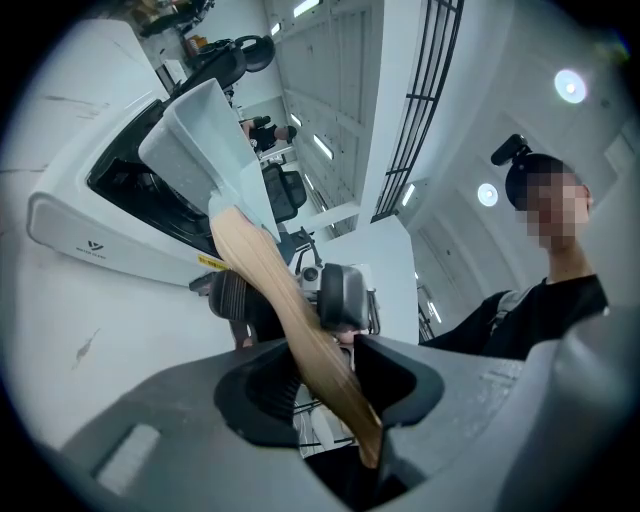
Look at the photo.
Query: i need the depth for the surface at (433, 193)
Result: About 362cm.
Query: Which is farther from the spot the photo was taken from, the surface at (456, 277) or the surface at (452, 179)?
Result: The surface at (456, 277).
Query: From the surface at (431, 157), how far is the surface at (433, 193)?
Result: About 134cm.
Query: How far away does the surface at (385, 152) sit from the point where this was shot?
Result: About 198cm.
Query: Depth to the surface at (431, 157), please.
Result: About 260cm.
